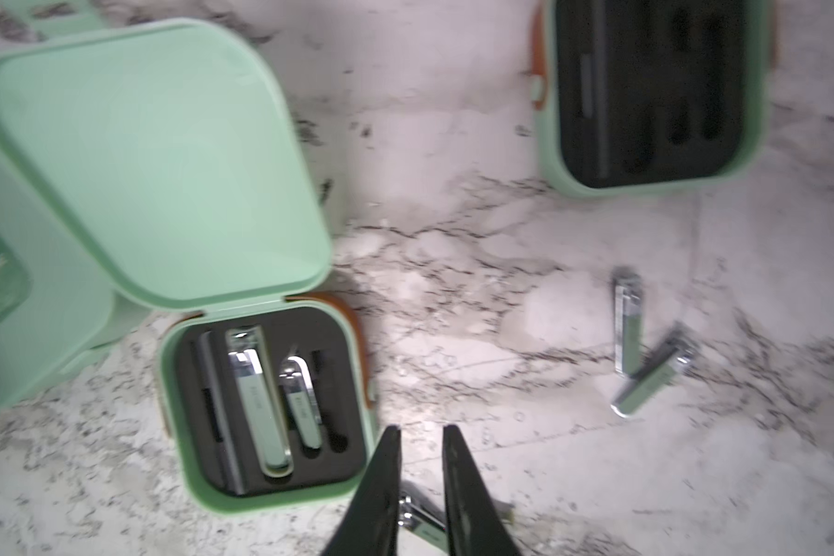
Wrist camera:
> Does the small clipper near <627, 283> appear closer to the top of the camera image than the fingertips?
yes
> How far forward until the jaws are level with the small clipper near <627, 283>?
0.098 meters
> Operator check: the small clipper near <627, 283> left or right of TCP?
right
